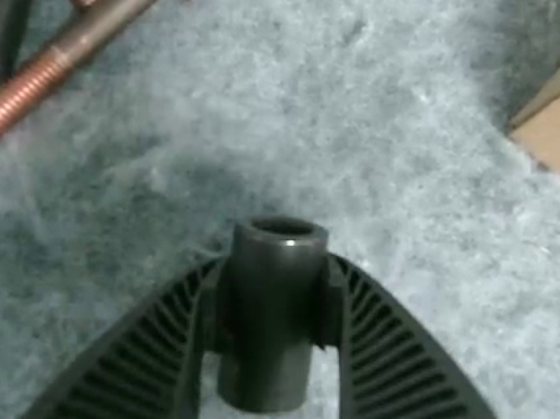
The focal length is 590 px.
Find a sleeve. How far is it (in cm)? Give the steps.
Pixel: (270, 332)
Endpoints: (273, 217), (273, 411)
Span in pixels = 411 − 217 = 194 px
Actual span ≈ 3.9 cm
Distance = focal length × actual span ÷ span in pixels = 590 × 3.9 ÷ 194 = 11.9 cm
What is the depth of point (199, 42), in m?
0.162
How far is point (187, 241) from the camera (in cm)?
14.5
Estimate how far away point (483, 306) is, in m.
0.150
